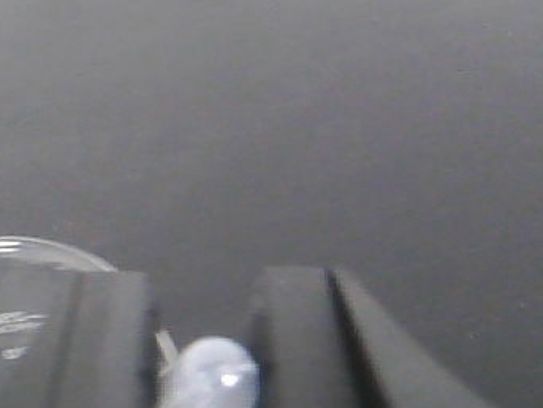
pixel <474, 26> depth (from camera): 36 centimetres
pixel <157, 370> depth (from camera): 10 centimetres
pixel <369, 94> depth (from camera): 34 centimetres
